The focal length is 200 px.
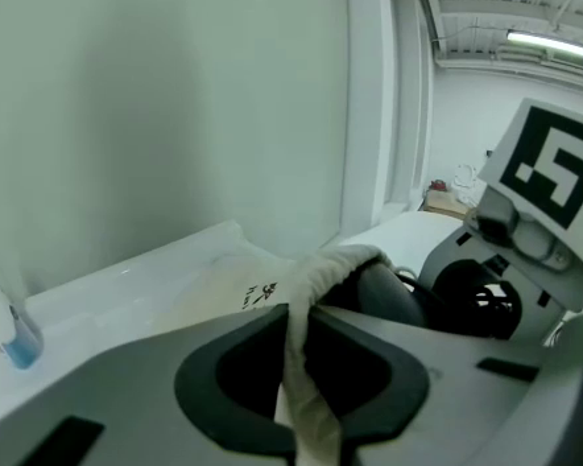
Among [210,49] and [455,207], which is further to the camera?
[455,207]

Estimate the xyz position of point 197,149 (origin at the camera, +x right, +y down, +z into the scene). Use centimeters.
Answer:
(-22.0, -18.7, 40.9)

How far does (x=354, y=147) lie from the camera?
0.967 meters

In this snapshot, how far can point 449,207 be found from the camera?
1470mm

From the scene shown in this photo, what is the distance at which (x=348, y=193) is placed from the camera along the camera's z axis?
1.090 meters

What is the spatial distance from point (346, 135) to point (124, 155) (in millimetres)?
954

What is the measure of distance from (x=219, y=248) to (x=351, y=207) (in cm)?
91.7

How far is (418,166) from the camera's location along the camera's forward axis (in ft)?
6.294

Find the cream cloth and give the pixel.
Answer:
(306, 391)

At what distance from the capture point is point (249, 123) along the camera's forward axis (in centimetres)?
49.1

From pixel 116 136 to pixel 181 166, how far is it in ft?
0.487

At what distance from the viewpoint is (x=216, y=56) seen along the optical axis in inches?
13.76

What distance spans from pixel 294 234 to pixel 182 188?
486 mm

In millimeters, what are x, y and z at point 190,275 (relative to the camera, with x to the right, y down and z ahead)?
(-164, 71, 307)

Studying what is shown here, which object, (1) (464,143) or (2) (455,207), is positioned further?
(1) (464,143)

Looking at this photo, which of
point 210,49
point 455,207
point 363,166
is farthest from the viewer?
point 455,207

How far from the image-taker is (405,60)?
3.887 ft

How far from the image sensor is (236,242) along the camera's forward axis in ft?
1.219
